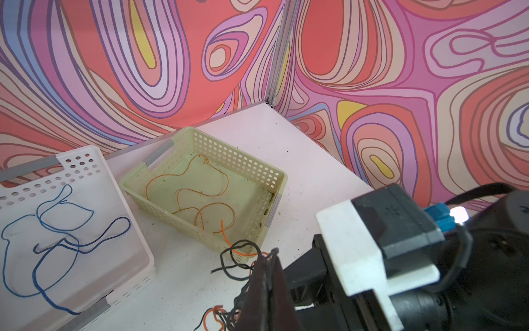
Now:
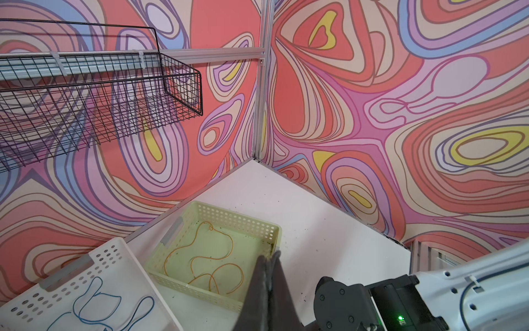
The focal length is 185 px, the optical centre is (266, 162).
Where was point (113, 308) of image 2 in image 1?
[82, 221]
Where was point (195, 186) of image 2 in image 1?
[195, 116]
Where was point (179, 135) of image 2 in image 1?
[179, 40]
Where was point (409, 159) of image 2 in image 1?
[466, 123]
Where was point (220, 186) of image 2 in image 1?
[223, 122]
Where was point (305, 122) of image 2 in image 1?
[338, 60]
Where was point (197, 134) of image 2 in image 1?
[203, 47]
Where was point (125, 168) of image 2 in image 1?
[106, 64]
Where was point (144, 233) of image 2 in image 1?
[130, 152]
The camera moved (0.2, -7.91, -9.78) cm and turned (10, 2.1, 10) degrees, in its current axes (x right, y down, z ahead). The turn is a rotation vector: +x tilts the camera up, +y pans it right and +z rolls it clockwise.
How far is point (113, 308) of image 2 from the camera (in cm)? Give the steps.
In image 1: (82, 221)
Lens distortion: small, but non-square pixels can throw off triangulation
Depth by eye ≈ 42.2 cm
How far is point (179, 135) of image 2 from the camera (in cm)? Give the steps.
In image 1: (179, 40)
Lens distortion: small, but non-square pixels can throw off triangulation
Depth by eye ≈ 60.2 cm
